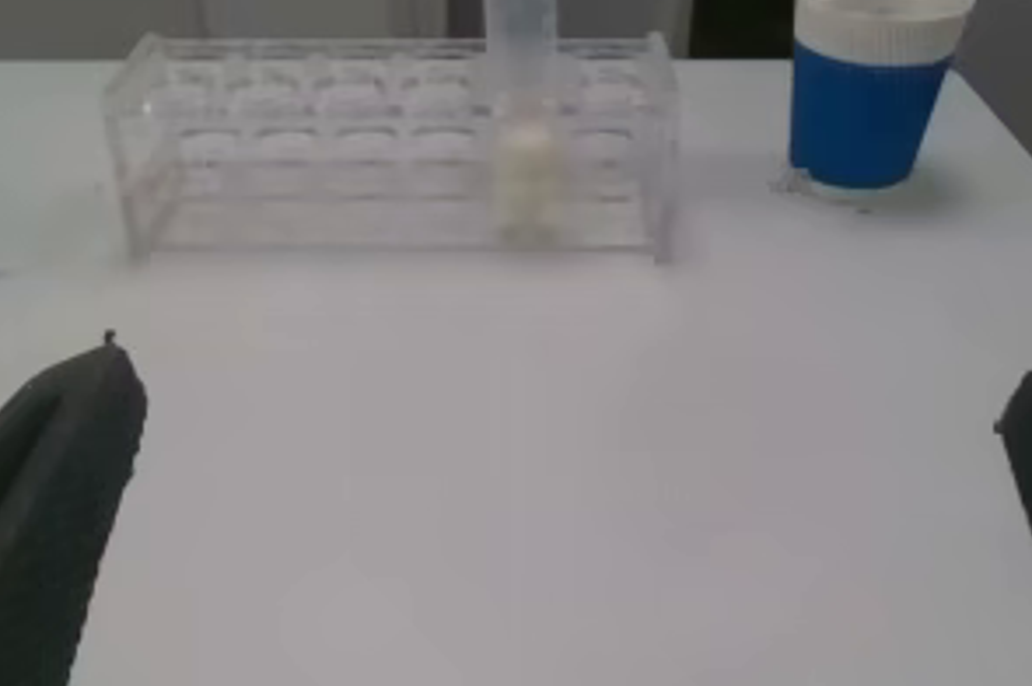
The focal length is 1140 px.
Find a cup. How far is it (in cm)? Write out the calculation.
Position in the image: (879, 12)
Edge pixels: (794, 38), (935, 90)
Span in the image = √((935 − 794)² + (90 − 38)²) = 150 px
True span ≈ 6.6 cm
Depth = focal length × true span / span in the image = 1140 × 6.6 / 150 = 50.2 cm
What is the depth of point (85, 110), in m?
0.635
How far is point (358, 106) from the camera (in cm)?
51.1
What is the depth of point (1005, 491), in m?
0.374
